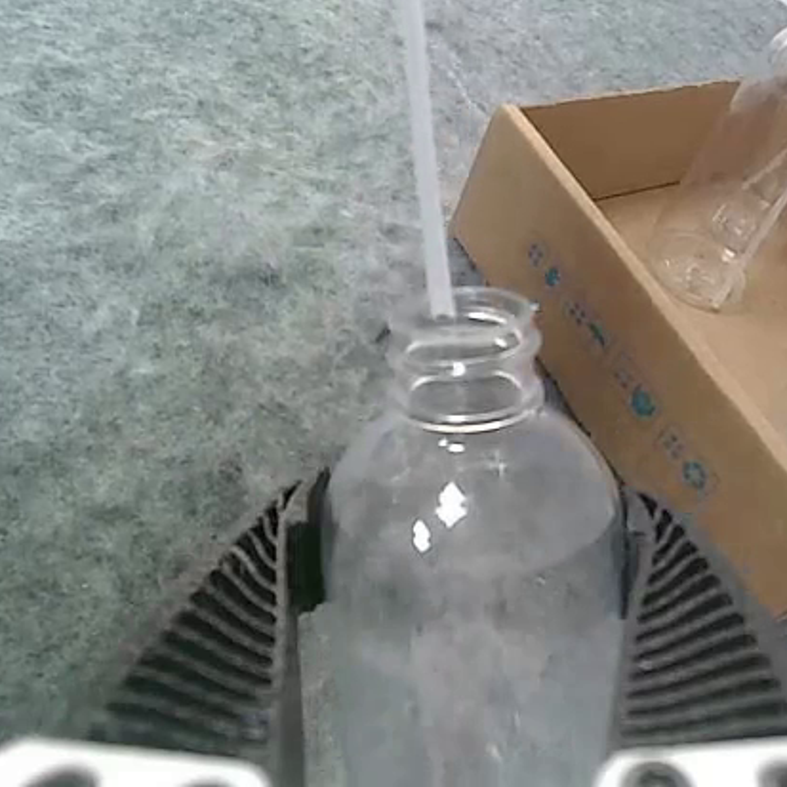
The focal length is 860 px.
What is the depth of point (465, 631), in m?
0.107
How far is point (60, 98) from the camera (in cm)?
24.5
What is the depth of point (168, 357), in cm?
20.9
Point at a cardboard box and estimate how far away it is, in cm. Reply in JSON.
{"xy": [667, 382], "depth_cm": 21.8}
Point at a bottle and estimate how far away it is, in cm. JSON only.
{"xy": [473, 530], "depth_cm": 10.7}
